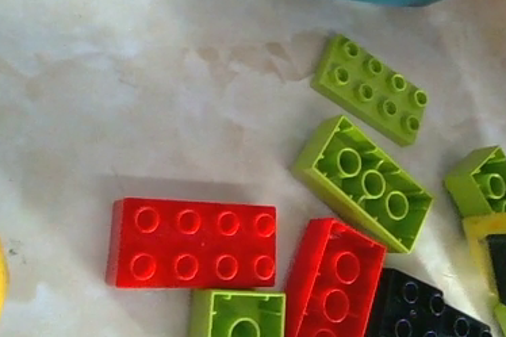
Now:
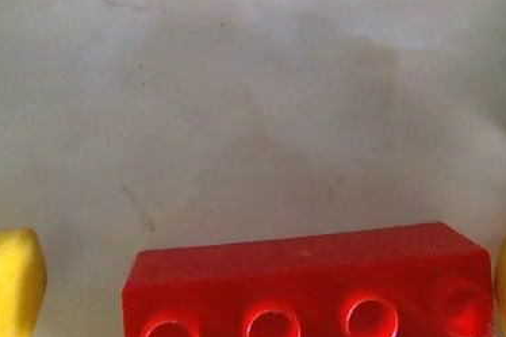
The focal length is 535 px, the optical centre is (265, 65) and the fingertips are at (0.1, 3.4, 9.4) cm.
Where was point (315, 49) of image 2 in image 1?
[208, 119]
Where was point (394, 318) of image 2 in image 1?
[237, 223]
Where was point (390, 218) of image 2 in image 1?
[233, 201]
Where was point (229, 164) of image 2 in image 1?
[163, 164]
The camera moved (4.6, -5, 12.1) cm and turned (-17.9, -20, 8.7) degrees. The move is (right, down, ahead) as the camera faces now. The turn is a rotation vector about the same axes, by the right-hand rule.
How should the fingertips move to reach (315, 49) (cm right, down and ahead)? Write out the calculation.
Same point in image 1: (208, 119)
Lens distortion: small
With the camera's turn undone = (208, 119) rotated by (17.9, 20, -8.7) degrees = (395, -58)
Shift in y = -58 - 49 = -107 px
Pixels from centre = -58 - 65 = -123 px
Depth = (focal length · move down - pixels from centre · move ahead) / shift = (535 · (-5) - (-123) · 12.1) / (-107) = (-2675 - (-1488.3)) / (-107) = -1186.7 / (-107) = 11.1 cm
Right of the camera = (x - centre x) · depth / focal length = (315 - 265) · 11.1 / 535 = 1.0 cm
Down from the camera = (y - centre y) · depth / focal length = (49 - 65) · 11.1 / 535 = -0.3 cm
Offset = (right, down, depth) - fingertips = (1.0, -0.3, 11.1) - (0.1, 3.4, 9.4) = (0.9, -3.7, 1.7) cm
Is that point where the fingertips would close? no
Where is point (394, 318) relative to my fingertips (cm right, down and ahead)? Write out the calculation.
Same point in image 1: (237, 223)
Lens distortion: small
With the camera's turn undone = (237, 223) rotated by (17.9, 20, -8.7) degrees = (439, 42)
Shift in y = 42 - 318 = -276 px
Pixels from centre = 42 - 65 = -23 px
Depth = (focal length · move down - pixels from centre · move ahead) / shift = (535 · (-5) - (-23) · 12.1) / (-276) = (-2675 - (-278.3)) / (-276) = -2396.7 / (-276) = 8.7 cm
Right of the camera = (x - centre x) · depth / focal length = (394 - 265) · 8.7 / 535 = 2.1 cm
Down from the camera = (y - centre y) · depth / focal length = (318 - 65) · 8.7 / 535 = 4.1 cm
Offset = (right, down, depth) - fingertips = (2.1, 4.1, 8.7) - (0.1, 3.4, 9.4) = (2.0, 0.7, -0.7) cm
Is that point where the fingertips would close? maybe
